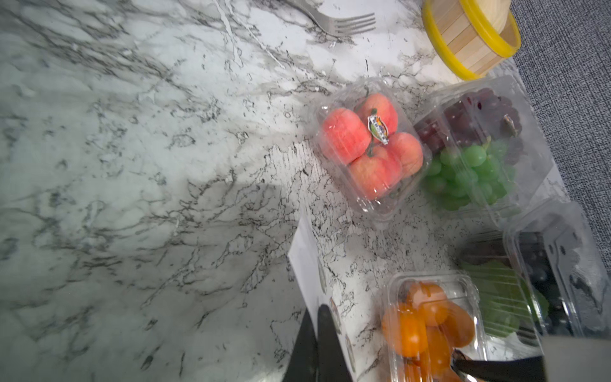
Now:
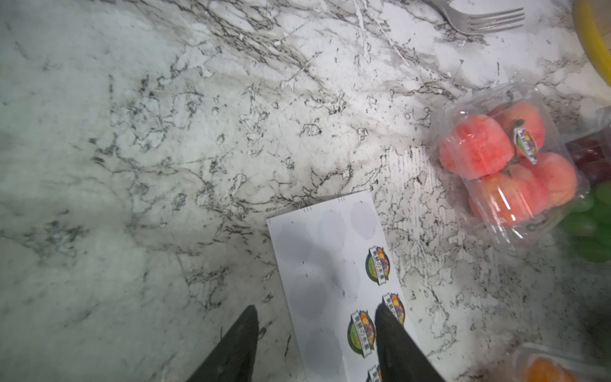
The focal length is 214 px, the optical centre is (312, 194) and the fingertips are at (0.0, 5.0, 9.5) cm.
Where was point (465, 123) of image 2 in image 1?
[327, 117]
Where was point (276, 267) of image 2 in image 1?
[157, 290]
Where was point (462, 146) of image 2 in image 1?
[327, 138]
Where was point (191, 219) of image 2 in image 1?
[29, 265]
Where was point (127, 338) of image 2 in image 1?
out of view
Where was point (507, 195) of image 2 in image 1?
[369, 173]
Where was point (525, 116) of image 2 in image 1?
[377, 105]
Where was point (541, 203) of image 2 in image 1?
[395, 175]
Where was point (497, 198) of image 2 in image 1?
[362, 178]
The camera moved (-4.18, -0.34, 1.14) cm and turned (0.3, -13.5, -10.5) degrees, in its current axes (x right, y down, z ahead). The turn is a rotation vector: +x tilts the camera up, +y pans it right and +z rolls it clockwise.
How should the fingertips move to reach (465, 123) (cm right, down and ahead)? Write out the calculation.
Same point in image 1: (327, 117)
Lens distortion: small
With the camera's turn undone = (327, 117) rotated by (-0.3, 13.5, 10.5) degrees = (394, 123)
Parallax in x = 394 − 465 = -71 px
Pixels from centre = 394 − 312 = 82 px
Depth = (focal length × move right − pixels from centre × move ahead) / parallax = (214 × (-4.18) − 82 × 1.14) / (-71) = (-894.52 − 93.48) / (-71) = -988 / (-71) = 13.9 cm
Right of the camera ≈ 10.0 cm
Down from the camera ≈ -4.3 cm
From the fingertips = (right, down, depth) − fingertips = (10.0, -4.3, 13.9) − (0.0, 5.0, 9.5) = (10.0, -9.3, 4.4) cm
Between the fingers? no
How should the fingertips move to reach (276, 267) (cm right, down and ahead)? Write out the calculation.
Same point in image 1: (157, 290)
Lens distortion: small
With the camera's turn undone = (157, 290) rotated by (-0.3, 13.5, 10.5) degrees = (211, 257)
Parallax in x = 211 − 276 = -65 px
Pixels from centre = 211 − 312 = -101 px
Depth = (focal length × move right − pixels from centre × move ahead) / parallax = (214 × (-4.18) − (-101) × 1.14) / (-65) = (-894.52 − (-115.14)) / (-65) = -779.38 / (-65) = 12.0 cm
Right of the camera ≈ -2.0 cm
Down from the camera ≈ 3.8 cm
From the fingertips = (right, down, depth) − fingertips = (-2.0, 3.8, 12.0) − (0.0, 5.0, 9.5) = (-2.0, -1.2, 2.5) cm
Between the fingers? no
